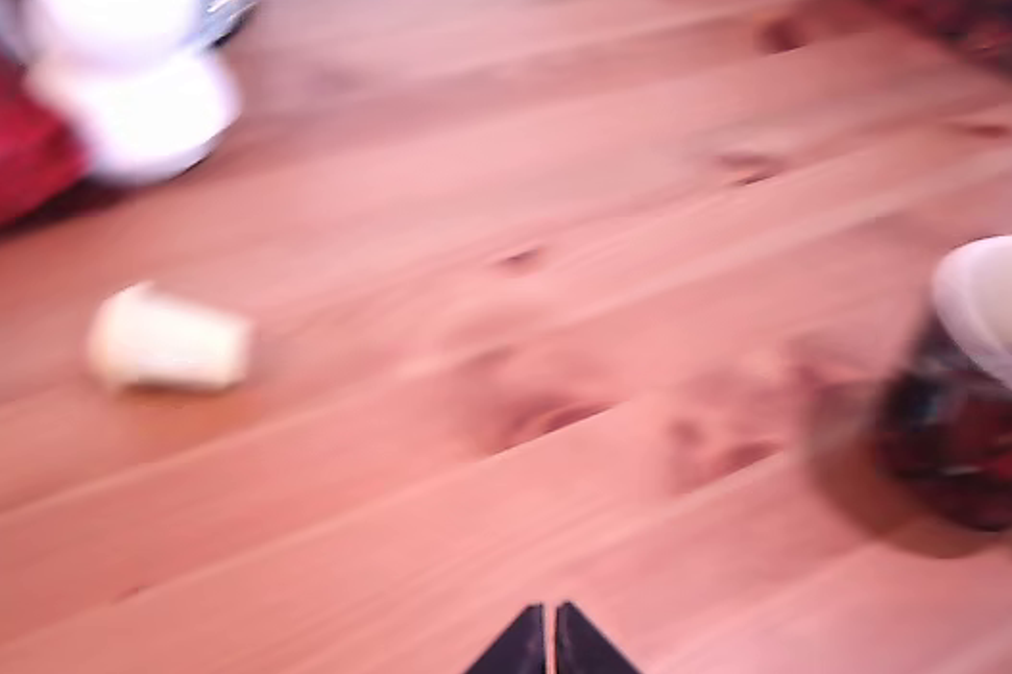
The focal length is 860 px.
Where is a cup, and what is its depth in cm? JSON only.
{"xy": [999, 411], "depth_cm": 27.8}
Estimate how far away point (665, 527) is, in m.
0.313
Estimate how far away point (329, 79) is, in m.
0.453
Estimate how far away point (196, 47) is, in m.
0.393
